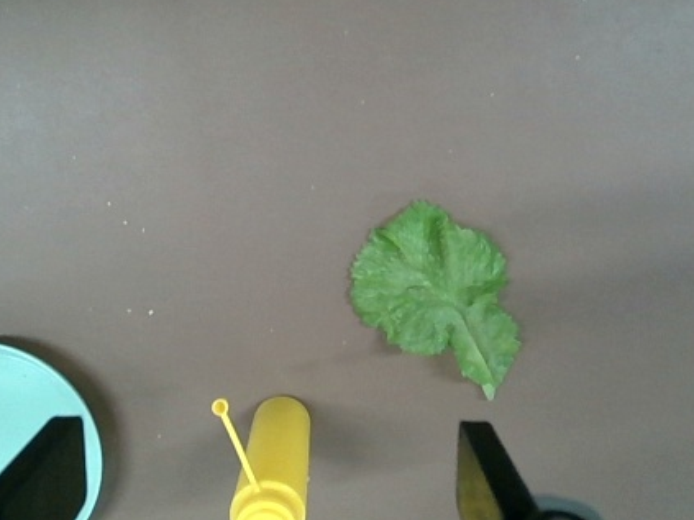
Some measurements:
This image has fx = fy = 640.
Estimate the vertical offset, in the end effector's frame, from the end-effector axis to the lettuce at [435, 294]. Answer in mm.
You'd move 52 mm down.
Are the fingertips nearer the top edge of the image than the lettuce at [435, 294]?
No.
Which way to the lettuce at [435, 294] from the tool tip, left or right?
Easy: right.
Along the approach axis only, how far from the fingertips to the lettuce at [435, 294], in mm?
Roughly 340 mm ahead of the tips.
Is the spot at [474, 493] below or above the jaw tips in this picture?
The spot at [474, 493] appears below the jaw tips in the picture.
